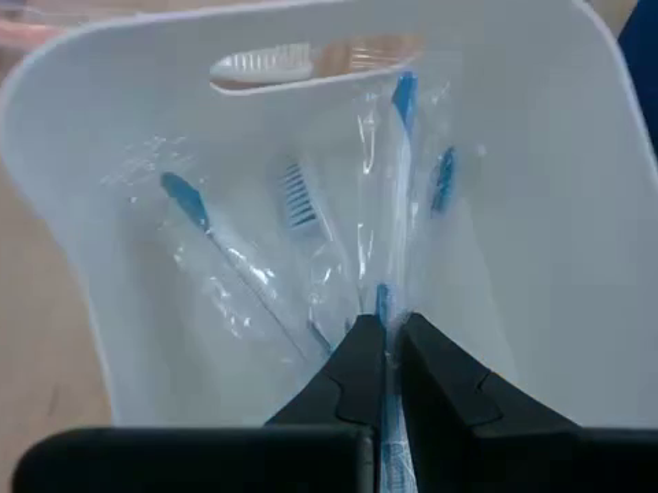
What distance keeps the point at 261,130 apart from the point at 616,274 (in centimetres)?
12.8

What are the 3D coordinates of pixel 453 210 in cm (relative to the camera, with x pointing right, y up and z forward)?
(5.1, 1.5, 17.9)

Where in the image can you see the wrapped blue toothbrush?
(396, 178)

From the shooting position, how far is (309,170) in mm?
168

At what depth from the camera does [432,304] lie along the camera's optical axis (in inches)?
6.77

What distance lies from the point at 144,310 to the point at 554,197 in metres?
0.14

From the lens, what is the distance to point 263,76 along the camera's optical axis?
16.8 cm

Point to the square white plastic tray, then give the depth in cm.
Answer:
(572, 206), 14.0 cm

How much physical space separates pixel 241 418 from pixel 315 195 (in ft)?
0.28

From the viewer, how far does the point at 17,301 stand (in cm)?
15.3

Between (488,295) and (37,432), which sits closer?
(37,432)

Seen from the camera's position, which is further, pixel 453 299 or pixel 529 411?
pixel 453 299

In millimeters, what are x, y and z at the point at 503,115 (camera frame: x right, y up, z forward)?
(62, 47, 155)

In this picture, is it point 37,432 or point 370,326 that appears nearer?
point 370,326

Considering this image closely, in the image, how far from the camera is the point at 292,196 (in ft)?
0.55

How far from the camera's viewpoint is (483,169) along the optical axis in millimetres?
171

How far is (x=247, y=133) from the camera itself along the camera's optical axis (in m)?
0.16

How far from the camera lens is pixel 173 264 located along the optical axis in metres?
0.16

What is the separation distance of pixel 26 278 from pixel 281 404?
0.10 meters
